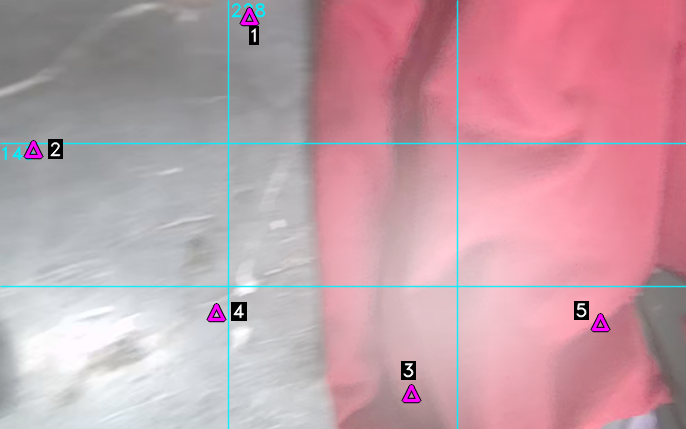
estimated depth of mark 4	13.2 cm.
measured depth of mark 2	9.5 cm.
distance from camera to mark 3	16.6 cm.
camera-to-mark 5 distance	17.7 cm.
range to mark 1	11.4 cm.
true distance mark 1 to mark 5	13.3 cm.
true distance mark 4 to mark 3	6.5 cm.
